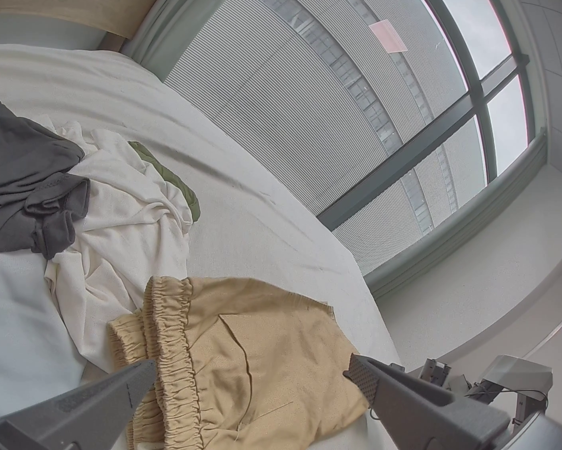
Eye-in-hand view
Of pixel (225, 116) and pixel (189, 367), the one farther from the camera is pixel (225, 116).
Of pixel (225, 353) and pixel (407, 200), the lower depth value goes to pixel (225, 353).
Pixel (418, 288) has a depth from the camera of 69 inches.
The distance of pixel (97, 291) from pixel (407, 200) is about 73 inches.
